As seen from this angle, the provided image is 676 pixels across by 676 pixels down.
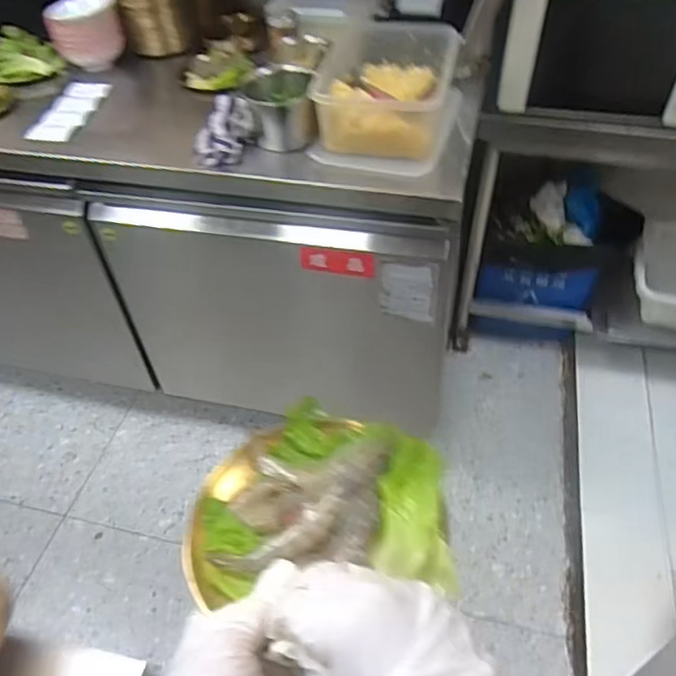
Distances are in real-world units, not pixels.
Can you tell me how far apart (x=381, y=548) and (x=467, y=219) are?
4.016 ft

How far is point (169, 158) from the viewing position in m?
1.542

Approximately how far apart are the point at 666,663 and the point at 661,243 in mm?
1164

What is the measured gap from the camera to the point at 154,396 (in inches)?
67.46

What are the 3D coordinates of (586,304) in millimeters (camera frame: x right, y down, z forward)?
(669, -91, 1650)

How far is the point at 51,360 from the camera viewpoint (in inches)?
70.67

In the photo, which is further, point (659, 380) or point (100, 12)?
point (659, 380)

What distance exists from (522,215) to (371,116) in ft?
2.256

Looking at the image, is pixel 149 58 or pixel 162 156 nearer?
pixel 149 58

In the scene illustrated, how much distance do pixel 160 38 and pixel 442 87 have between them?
0.703 m

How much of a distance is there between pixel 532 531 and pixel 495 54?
1035mm

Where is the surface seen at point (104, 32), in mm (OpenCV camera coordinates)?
(-490, -641, 1288)

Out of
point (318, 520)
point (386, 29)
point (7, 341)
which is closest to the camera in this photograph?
point (318, 520)

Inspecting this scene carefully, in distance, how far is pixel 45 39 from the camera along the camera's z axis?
51.57 inches

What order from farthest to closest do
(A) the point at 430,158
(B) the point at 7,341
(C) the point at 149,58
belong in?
1. (B) the point at 7,341
2. (C) the point at 149,58
3. (A) the point at 430,158

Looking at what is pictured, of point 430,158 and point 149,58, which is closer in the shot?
point 430,158

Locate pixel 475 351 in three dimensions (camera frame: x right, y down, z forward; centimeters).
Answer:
(39.8, 3.9, 177.5)

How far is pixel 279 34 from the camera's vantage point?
1143 mm

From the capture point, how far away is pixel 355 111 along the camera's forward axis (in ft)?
3.231

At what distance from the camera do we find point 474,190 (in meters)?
1.420

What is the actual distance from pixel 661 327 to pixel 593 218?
34.8 centimetres

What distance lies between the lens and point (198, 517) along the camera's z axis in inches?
16.01

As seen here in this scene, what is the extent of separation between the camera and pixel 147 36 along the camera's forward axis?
1336 mm
